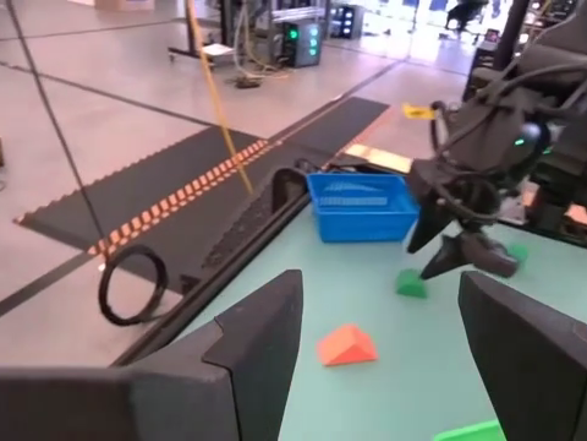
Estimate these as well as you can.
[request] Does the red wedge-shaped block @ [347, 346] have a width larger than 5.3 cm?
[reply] no
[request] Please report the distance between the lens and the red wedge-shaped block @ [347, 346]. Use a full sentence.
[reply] The red wedge-shaped block @ [347, 346] is at a depth of 39.4 cm.
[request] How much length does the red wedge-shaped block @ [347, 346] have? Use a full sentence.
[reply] The longest side of the red wedge-shaped block @ [347, 346] is approximately 5.8 cm.
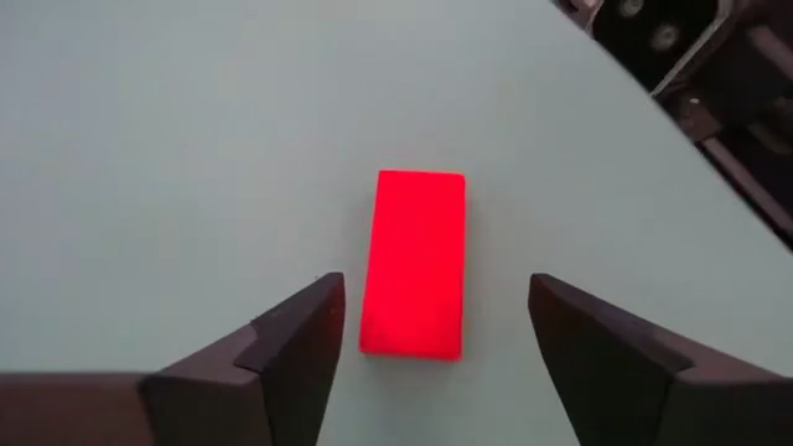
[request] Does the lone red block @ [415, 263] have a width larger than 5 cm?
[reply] no
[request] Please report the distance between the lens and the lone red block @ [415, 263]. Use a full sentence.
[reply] The lone red block @ [415, 263] is at a depth of 13.2 cm.
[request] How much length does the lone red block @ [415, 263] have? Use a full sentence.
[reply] The longest side of the lone red block @ [415, 263] is approximately 6.4 cm.
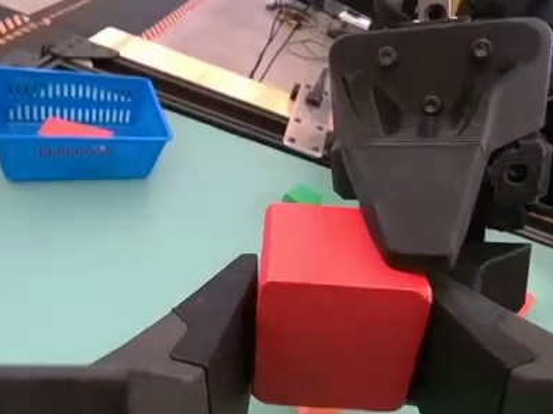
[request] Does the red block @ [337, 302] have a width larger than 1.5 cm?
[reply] yes
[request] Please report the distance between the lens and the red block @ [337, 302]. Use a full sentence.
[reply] The red block @ [337, 302] is at a depth of 8.1 cm.
